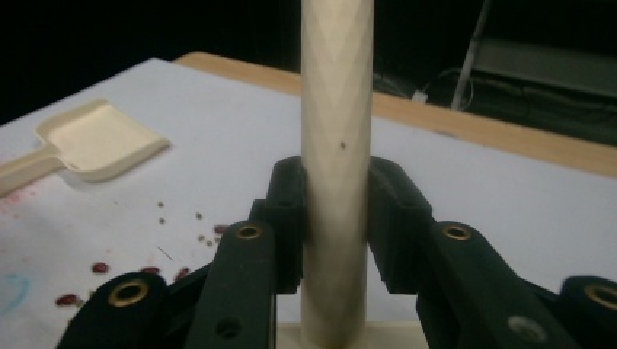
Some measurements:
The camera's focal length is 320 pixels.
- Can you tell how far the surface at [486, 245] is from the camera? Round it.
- 7 cm from the camera.
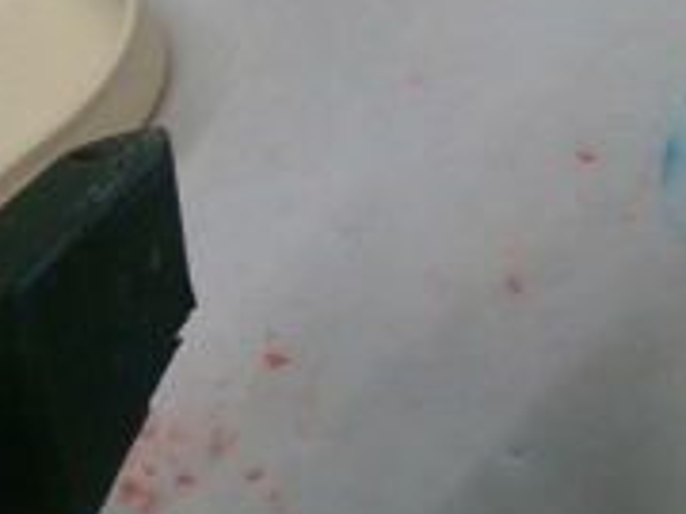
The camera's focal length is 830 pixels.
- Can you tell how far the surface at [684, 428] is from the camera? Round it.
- 12 cm from the camera.
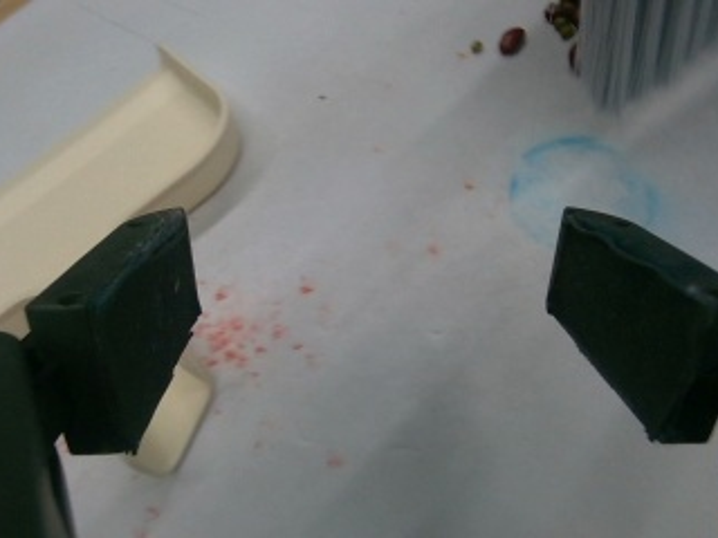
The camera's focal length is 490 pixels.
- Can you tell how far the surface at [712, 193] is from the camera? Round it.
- 15 cm from the camera.
